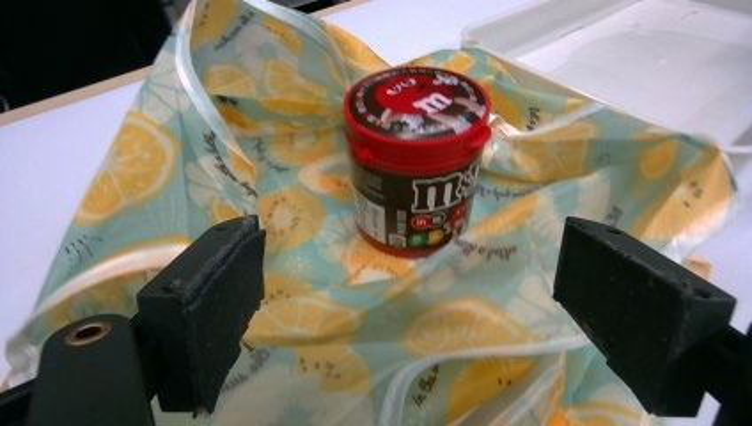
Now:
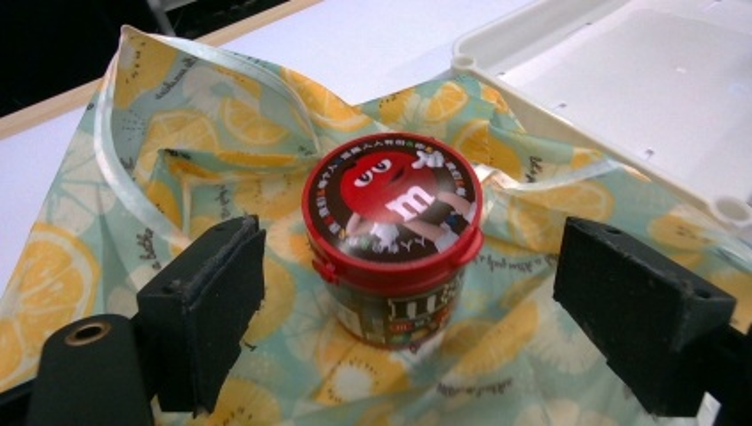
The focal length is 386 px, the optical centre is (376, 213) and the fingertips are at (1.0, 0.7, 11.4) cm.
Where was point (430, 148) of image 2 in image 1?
[446, 73]
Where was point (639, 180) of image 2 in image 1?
[622, 113]
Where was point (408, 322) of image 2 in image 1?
[428, 215]
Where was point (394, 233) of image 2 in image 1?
[420, 120]
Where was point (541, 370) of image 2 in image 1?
[541, 244]
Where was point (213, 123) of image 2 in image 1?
[255, 82]
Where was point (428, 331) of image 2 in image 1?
[442, 234]
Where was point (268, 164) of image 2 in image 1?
[303, 111]
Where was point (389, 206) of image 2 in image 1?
[416, 103]
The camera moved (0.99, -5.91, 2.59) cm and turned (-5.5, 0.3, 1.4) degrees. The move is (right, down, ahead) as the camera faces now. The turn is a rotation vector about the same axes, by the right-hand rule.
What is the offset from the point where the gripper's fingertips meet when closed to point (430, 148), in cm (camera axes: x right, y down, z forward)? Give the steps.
Same point in image 1: (446, 73)
Lens distortion: small
Without the rotation = (446, 73) rotated by (5.5, -0.3, -1.4) degrees = (443, 28)
Parallax in y = 28 - 148 = -120 px
Pixels from centre = 28 - 213 = -185 px
Depth = (focal length * move down - pixels from centre * move ahead) / parallax = (386 * (-5.91) - (-185) * 2.59) / (-120) = (-2281.26 - (-479.15)) / (-120) = -1802.11 / (-120) = 15.0 cm
Right of the camera = (x - centre x) * depth / focal length = (430 - 376) * 15.0 / 386 = 2.1 cm
Down from the camera = (y - centre y) * depth / focal length = (148 - 213) * 15.0 / 386 = -2.5 cm
Offset = (right, down, depth) - fingertips = (2.1, -2.5, 15.0) - (1.0, 0.7, 11.4) = (1.1, -3.2, 3.6) cm
Between the fingers? no
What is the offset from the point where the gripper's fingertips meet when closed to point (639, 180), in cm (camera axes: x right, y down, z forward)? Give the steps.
Same point in image 1: (622, 113)
Lens distortion: small
Without the rotation = (622, 113) rotated by (5.5, -0.3, -1.4) degrees = (624, 67)
Parallax in y = 67 - 180 = -113 px
Pixels from centre = 67 - 213 = -146 px
Depth = (focal length * move down - pixels from centre * move ahead) / parallax = (386 * (-5.91) - (-146) * 2.59) / (-113) = (-2281.26 - (-378.14)) / (-113) = -1903.12 / (-113) = 16.8 cm
Right of the camera ~ 11.6 cm
Down from the camera ~ -1.5 cm
Offset = (right, down, depth) - fingertips = (11.6, -1.5, 16.8) - (1.0, 0.7, 11.4) = (10.6, -2.2, 5.4) cm
Between the fingers? no
